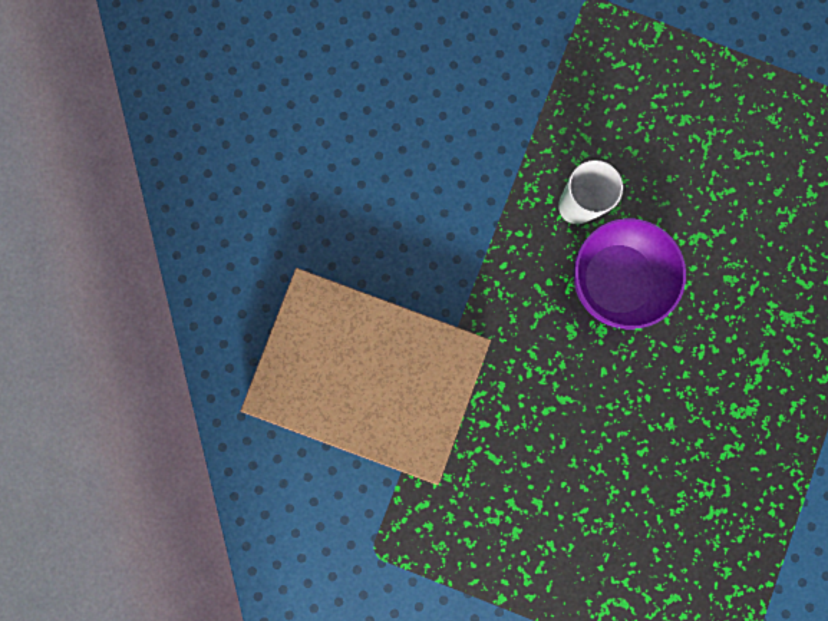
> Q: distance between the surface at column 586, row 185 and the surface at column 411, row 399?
27 centimeters
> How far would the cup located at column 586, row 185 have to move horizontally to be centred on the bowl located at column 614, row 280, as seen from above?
8 centimeters
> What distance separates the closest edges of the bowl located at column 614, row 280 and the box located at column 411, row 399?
9 centimeters
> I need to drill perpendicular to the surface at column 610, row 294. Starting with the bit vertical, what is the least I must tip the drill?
0°
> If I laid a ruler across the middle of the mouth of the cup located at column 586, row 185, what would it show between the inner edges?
5 centimeters
